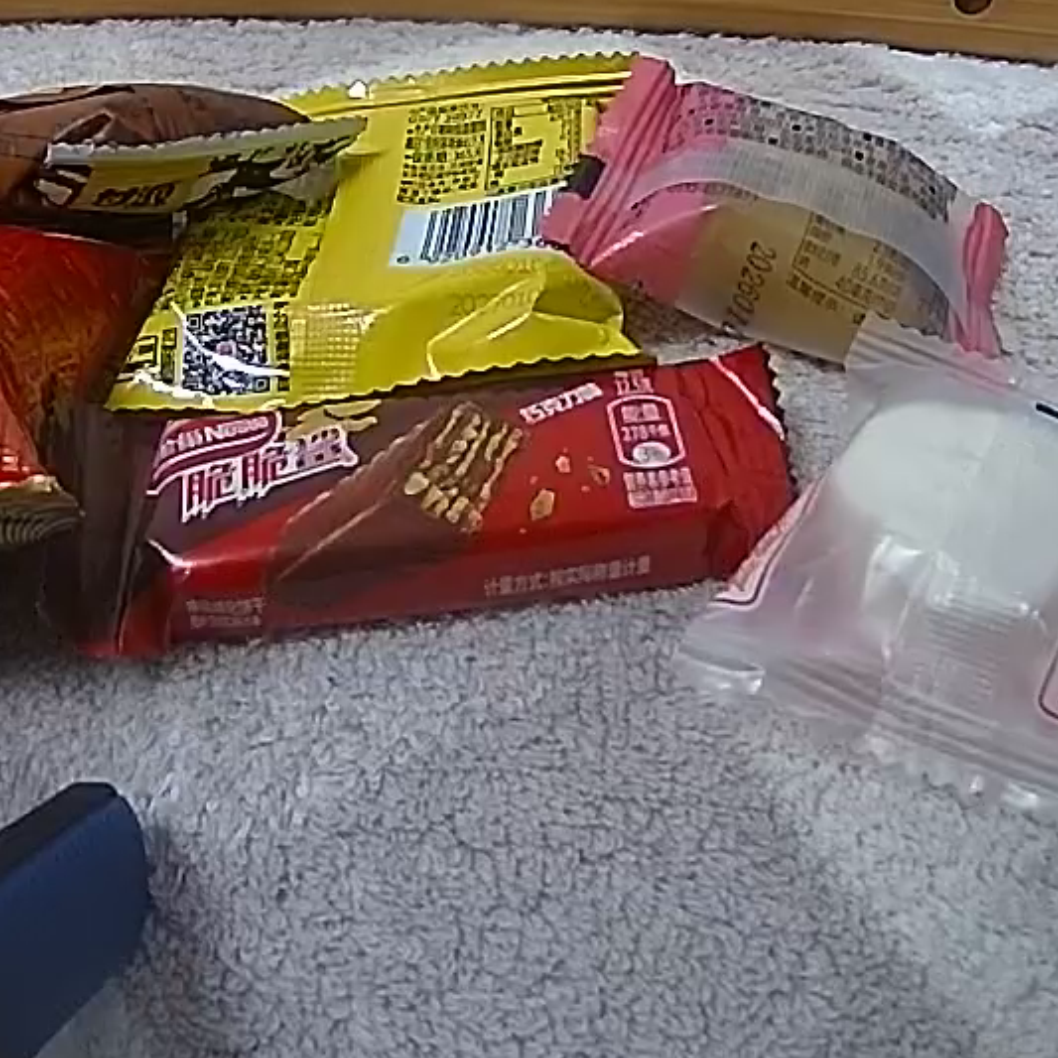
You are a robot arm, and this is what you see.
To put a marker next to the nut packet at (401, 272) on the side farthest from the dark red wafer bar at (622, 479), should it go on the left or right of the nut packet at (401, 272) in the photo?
left
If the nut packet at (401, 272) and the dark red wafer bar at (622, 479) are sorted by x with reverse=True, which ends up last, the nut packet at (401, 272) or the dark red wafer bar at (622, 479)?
the nut packet
